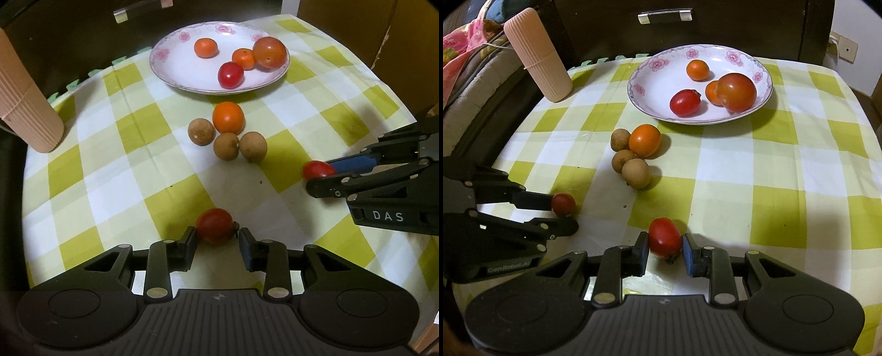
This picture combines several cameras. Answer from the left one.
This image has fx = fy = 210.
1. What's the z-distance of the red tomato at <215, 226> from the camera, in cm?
14.0 centimeters
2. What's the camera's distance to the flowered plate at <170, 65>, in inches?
9.2 inches
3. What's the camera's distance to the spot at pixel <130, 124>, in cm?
21.3 centimeters
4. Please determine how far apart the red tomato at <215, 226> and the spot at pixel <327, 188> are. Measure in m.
0.093 meters
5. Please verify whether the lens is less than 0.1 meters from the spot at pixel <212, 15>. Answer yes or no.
no
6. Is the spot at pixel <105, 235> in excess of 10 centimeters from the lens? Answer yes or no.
yes
